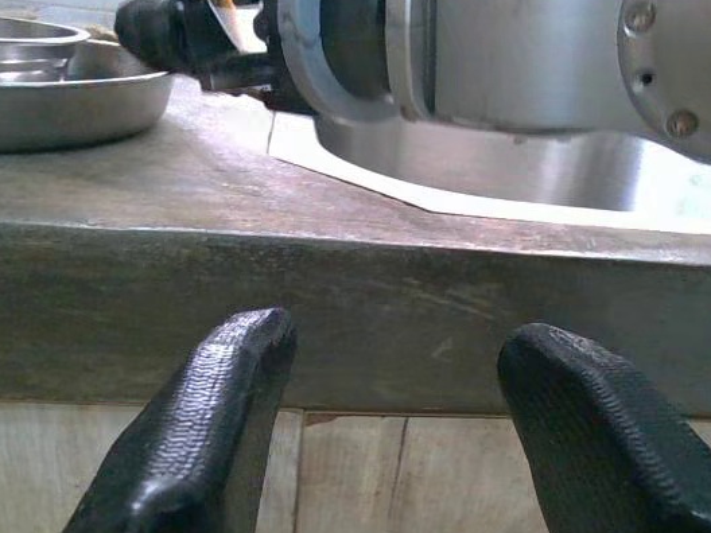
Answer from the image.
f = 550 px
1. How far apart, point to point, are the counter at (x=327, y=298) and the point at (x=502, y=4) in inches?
The distance is about 4.5 in.
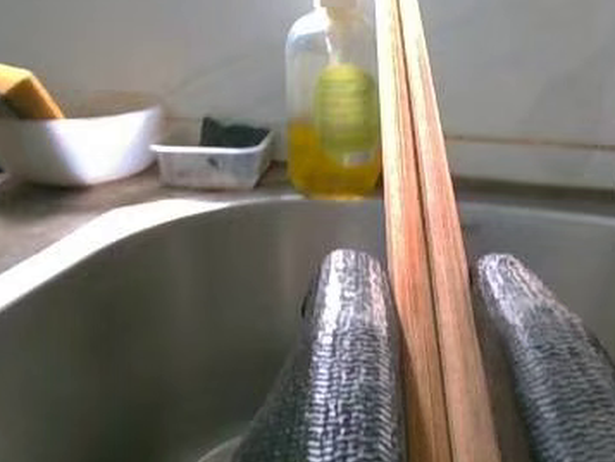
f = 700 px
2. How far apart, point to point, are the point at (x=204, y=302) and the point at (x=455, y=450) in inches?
The distance is about 16.7 in.
